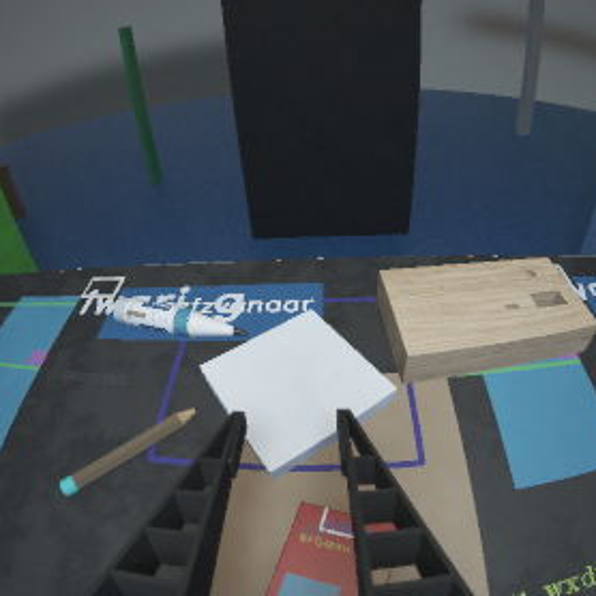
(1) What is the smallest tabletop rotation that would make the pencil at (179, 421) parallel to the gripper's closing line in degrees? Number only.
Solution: 40
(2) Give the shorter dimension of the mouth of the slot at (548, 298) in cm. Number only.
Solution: 1.4
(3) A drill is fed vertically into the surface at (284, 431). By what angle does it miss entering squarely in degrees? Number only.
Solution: 0
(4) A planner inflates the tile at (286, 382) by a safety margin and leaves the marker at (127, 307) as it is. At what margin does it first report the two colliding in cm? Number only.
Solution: 0.5
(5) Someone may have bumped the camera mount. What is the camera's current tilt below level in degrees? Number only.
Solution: 41
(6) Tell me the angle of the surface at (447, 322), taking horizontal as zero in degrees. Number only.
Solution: 0
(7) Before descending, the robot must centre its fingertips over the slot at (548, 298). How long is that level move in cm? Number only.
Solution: 18.1
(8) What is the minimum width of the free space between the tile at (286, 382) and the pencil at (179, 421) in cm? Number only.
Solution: 1.1
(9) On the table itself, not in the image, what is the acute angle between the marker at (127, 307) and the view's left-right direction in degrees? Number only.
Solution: 16
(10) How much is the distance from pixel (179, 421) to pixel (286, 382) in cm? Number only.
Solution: 6.1
